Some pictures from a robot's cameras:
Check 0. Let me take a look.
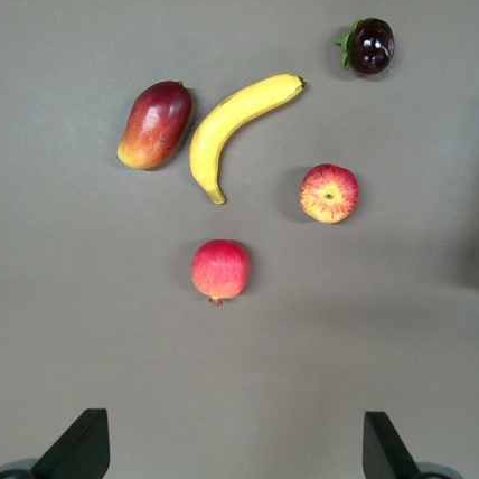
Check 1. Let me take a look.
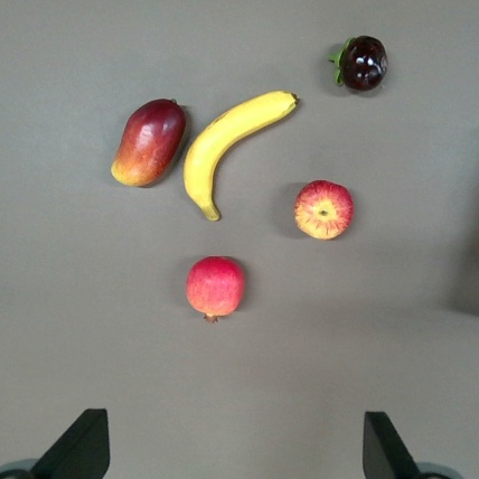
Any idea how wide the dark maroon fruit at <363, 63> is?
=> 60mm
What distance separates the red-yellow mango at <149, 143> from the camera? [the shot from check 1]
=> 527mm
